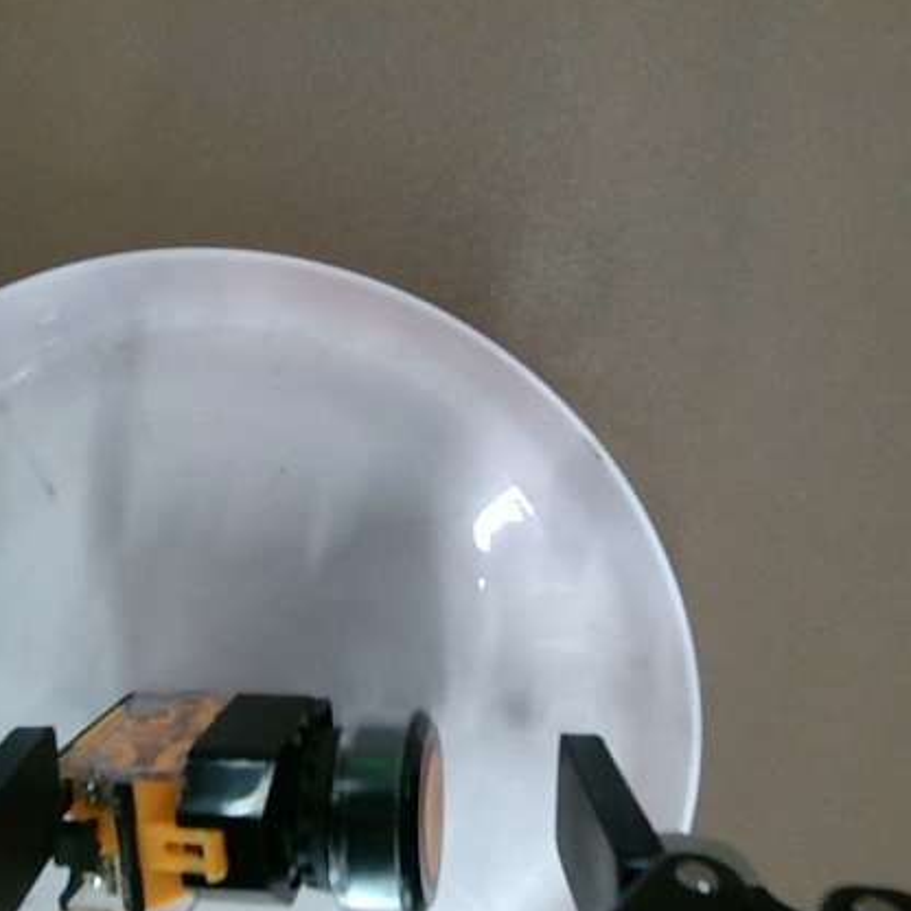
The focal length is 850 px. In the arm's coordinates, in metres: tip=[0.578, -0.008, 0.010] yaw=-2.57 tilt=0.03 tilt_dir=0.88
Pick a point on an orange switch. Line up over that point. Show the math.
Orange switch: at (261, 804)
Where the gripper would land: (317, 754)
Offset right in the picture ≈ -0.007 m
Offset up in the picture ≈ 0.003 m
Picture right, in the arm's axes = (cos(yaw), sin(yaw)) = (cos(-2.57), sin(-2.57)) = (-0.841, -0.541)
Picture up, in the arm's axes = (-sin(yaw), cos(yaw)) = (0.541, -0.841)
Move = offset right × picture right + offset up × picture up = -0.007 × (-0.841, -0.541) + 0.003 × (0.541, -0.841) = (0.008, 0.001) m
Goal = tip + move = (0.578, -0.008) + (0.008, 0.001) = (0.586, -0.007) m
Distance to move = √(0.008² + 0.001²) = 0.008 m
Lined up before moving (within 0.02 m)? 0.008 < 0.02, so yes
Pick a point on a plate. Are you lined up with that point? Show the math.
Plate: at (217, 487)
Where the gripper would land: (317, 754)
Offset right in the picture ≈ -0.020 m
Offset up in the picture ≈ 0.050 m
Picture right, in the arm's axes = (cos(yaw), sin(yaw)) = (cos(-2.57), sin(-2.57)) = (-0.841, -0.541)
Picture up, in the arm's axes = (-sin(yaw), cos(yaw)) = (0.541, -0.841)
Move = offset right × picture right + offset up × picture up = -0.020 × (-0.841, -0.541) + 0.050 × (0.541, -0.841) = (0.044, -0.031) m
Goal = tip + move = (0.578, -0.008) + (0.044, -0.031) = (0.622, -0.039) m
Distance to move = √(0.044² + (-0.031)²) = 0.054 m
Lined up (within 0.02 m)? 0.054 ≥ 0.02, so no
